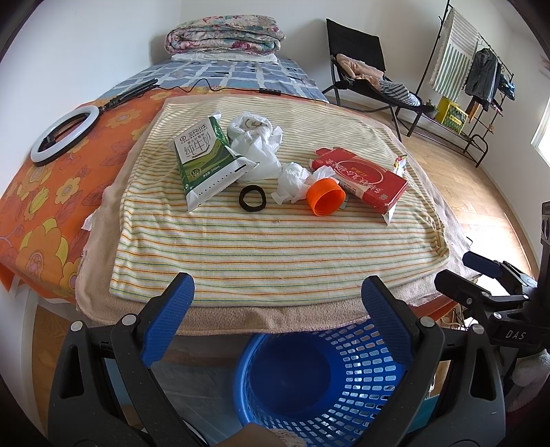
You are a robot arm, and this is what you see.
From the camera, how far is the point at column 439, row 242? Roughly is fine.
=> Approximately 286mm.
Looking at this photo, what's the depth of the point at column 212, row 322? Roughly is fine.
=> Approximately 176mm.
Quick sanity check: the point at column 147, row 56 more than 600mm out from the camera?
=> Yes.
